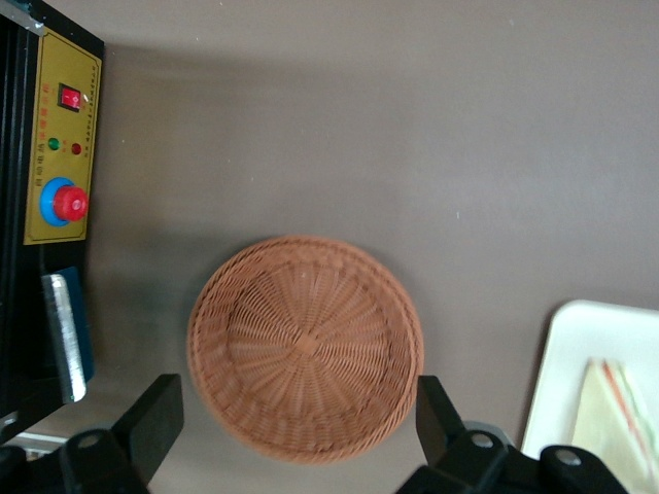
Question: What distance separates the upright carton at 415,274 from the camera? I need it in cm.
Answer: I'd need a view that shows the upright carton, and this one doesn't.

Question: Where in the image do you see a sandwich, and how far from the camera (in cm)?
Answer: 617,418, 51.8 centimeters

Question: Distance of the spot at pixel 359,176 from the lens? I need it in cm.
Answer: 50.8 centimeters

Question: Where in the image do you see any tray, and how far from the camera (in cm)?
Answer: 578,356, 51.1 centimeters

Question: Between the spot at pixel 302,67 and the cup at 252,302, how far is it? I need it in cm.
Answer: No cup in view, so I can't say.

